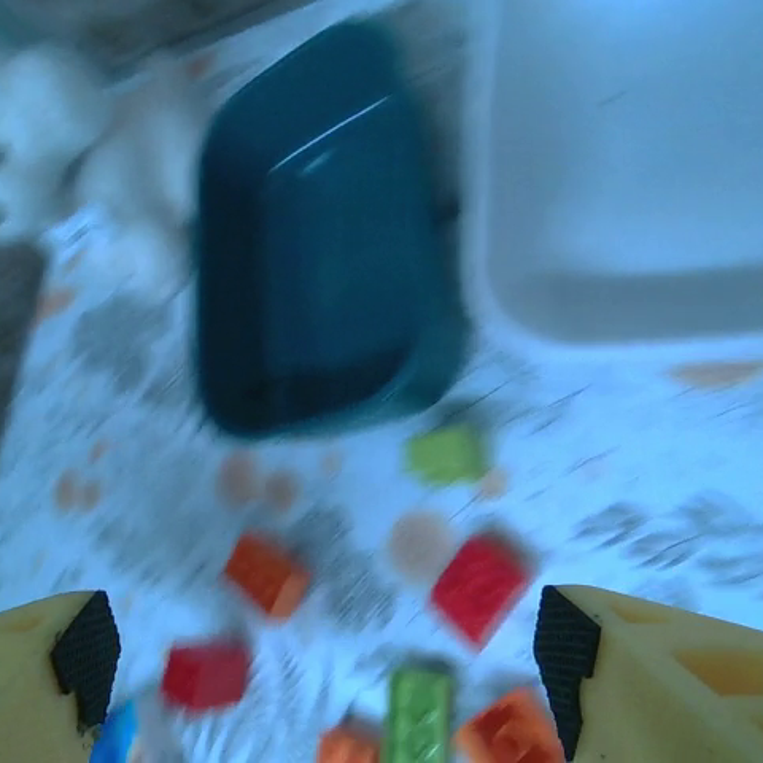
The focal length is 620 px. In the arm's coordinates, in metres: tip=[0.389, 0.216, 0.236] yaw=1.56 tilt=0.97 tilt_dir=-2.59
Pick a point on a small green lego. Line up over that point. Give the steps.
Small green lego: at (445, 457)
Where the gripper would land: (646, 596)
Offset right in the image ≈ -0.072 m
Offset up in the image ≈ 0.065 m
Image right, in the arm's axes = (cos(yaw), sin(yaw)) = (cos(1.56), sin(1.56)) = (0.011, 1.000)
Image up, in the arm's axes = (-sin(yaw), cos(yaw)) = (-1.000, 0.011)
Move = offset right × image right + offset up × image up = -0.072 × (0.011, 1.000) + 0.065 × (-1.000, 0.011) = (-0.066, -0.071) m
New position = tip + move = (0.389, 0.216) + (-0.066, -0.071) = (0.323, 0.145) m
Distance to move = √((-0.066)² + (-0.071)²) = 0.097 m
Lined up before the move (within 0.02 m)? 0.097 ≥ 0.02, so no
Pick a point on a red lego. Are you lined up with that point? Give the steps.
Red lego: at (484, 579)
Where the gripper would land: (646, 596)
Offset right in the image ≈ -0.064 m
Offset up in the image ≈ 0.009 m
Image right, in the arm's axes = (cos(yaw), sin(yaw)) = (cos(1.56), sin(1.56)) = (0.011, 1.000)
Image up, in the arm's axes = (-sin(yaw), cos(yaw)) = (-1.000, 0.011)
Move = offset right × image right + offset up × image up = -0.064 × (0.011, 1.000) + 0.009 × (-1.000, 0.011) = (-0.010, -0.064) m
New position = tip + move = (0.389, 0.216) + (-0.010, -0.064) = (0.379, 0.152) m
Distance to move = √((-0.010)² + (-0.064)²) = 0.065 m
Lined up (within 0.02 m)? 0.065 ≥ 0.02, so no
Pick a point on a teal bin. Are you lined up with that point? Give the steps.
Teal bin: at (328, 313)
Where the gripper would land: (646, 596)
Offset right in the image ≈ -0.160 m
Offset up in the image ≈ 0.176 m
Image right, in the arm's axes = (cos(yaw), sin(yaw)) = (cos(1.56), sin(1.56)) = (0.011, 1.000)
Image up, in the arm's axes = (-sin(yaw), cos(yaw)) = (-1.000, 0.011)
Move = offset right × image right + offset up × image up = -0.160 × (0.011, 1.000) + 0.176 × (-1.000, 0.011) = (-0.178, -0.158) m
New position = tip + move = (0.389, 0.216) + (-0.178, -0.158) = (0.211, 0.058) m
Distance to move = √((-0.178)² + (-0.158)²) = 0.238 m
Lined up (within 0.02 m)? 0.238 ≥ 0.02, so no
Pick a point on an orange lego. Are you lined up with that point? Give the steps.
Orange lego: at (258, 568)
Where the gripper would land: (646, 596)
Offset right in the image ≈ -0.204 m
Offset up in the image ≈ 0.019 m
Image right, in the arm's axes = (cos(yaw), sin(yaw)) = (cos(1.56), sin(1.56)) = (0.011, 1.000)
Image up, in the arm's axes = (-sin(yaw), cos(yaw)) = (-1.000, 0.011)
Move = offset right × image right + offset up × image up = -0.204 × (0.011, 1.000) + 0.019 × (-1.000, 0.011) = (-0.021, -0.204) m
New position = tip + move = (0.389, 0.216) + (-0.021, -0.204) = (0.368, 0.012) m
Distance to move = √((-0.021)² + (-0.204)²) = 0.205 m
Lined up (within 0.02 m)? 0.205 ≥ 0.02, so no
